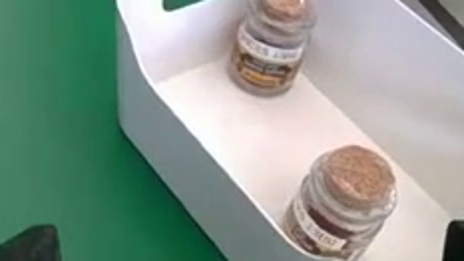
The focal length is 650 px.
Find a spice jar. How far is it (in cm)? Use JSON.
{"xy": [347, 198], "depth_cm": 27.5}
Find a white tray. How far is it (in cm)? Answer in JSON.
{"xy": [395, 94], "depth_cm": 35.2}
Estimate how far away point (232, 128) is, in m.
0.363
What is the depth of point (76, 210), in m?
0.315
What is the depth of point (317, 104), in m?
0.387
